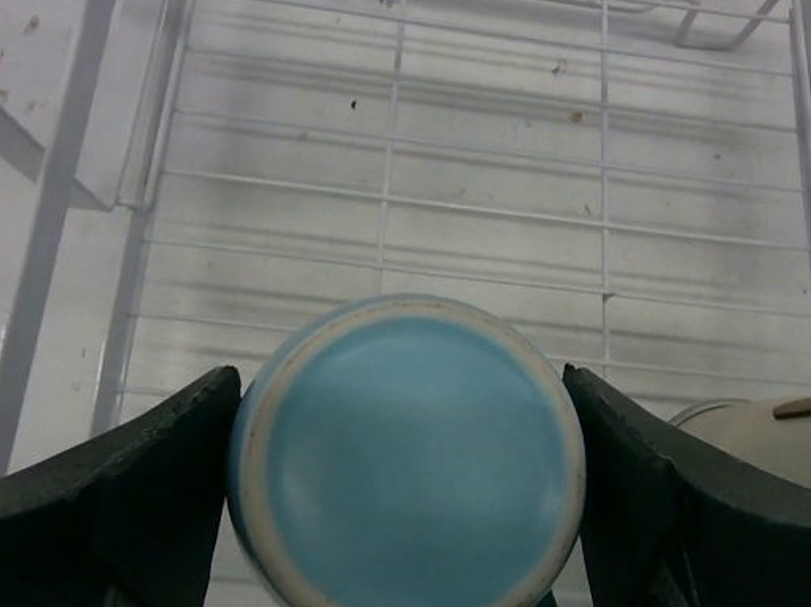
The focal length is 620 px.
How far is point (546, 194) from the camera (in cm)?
28.4
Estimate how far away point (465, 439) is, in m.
0.109
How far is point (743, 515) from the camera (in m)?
0.070
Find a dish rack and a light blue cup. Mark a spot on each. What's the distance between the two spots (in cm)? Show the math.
Dish rack: at (568, 131), depth: about 29.4 cm
Light blue cup: at (404, 483), depth: about 10.6 cm
Gap across the image: about 13.5 cm
Depth gap = 29.4 - 10.6 = 18.8 cm
Total distance = sqrt(gap across the image^2 + depth gap^2) = sqrt(13.5^2 + 18.8^2) = 23.1 cm
